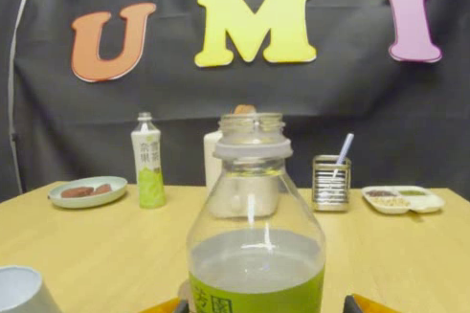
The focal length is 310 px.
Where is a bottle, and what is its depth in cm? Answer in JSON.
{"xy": [256, 241], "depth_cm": 11.5}
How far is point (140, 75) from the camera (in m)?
0.793
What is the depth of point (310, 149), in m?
0.797
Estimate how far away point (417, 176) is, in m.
0.759
